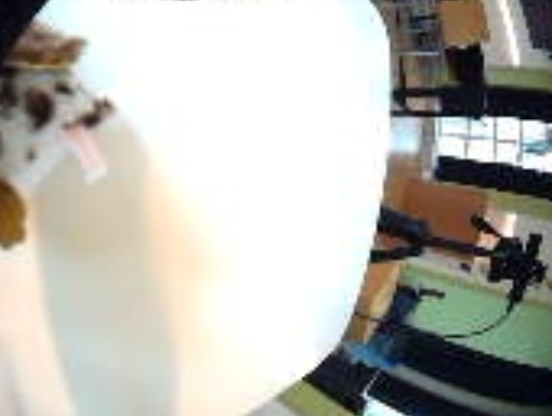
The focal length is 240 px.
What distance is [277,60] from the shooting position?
21.3cm

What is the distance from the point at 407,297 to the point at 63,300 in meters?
3.280

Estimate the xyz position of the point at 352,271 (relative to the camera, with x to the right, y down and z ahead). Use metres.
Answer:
(0.151, 0.121, 0.482)

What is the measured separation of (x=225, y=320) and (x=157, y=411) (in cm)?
13.3

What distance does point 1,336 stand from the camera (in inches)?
3.18

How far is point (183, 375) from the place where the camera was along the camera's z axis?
213 mm

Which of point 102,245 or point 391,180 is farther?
point 391,180

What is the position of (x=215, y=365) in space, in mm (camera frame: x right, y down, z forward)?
(-56, 180, 247)

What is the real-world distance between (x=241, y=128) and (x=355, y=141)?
23.0cm

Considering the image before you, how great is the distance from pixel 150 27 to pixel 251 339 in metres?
0.327

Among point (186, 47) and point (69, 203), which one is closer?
point (69, 203)

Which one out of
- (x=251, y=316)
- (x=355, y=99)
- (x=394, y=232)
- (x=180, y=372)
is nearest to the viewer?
(x=180, y=372)

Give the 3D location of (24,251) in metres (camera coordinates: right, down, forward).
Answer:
(-0.141, 0.029, 0.091)

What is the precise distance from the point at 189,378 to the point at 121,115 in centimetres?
26.3

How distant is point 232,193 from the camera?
0.673 ft

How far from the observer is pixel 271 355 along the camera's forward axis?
1.085 feet

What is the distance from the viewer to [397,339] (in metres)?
2.209

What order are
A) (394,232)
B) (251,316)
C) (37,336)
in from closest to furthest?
(37,336), (251,316), (394,232)

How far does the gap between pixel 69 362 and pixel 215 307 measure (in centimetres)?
13.8

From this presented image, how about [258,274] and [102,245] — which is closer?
[102,245]

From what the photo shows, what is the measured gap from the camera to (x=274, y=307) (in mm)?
298

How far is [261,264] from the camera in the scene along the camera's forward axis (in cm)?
25.8

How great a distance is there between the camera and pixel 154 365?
0.183 meters
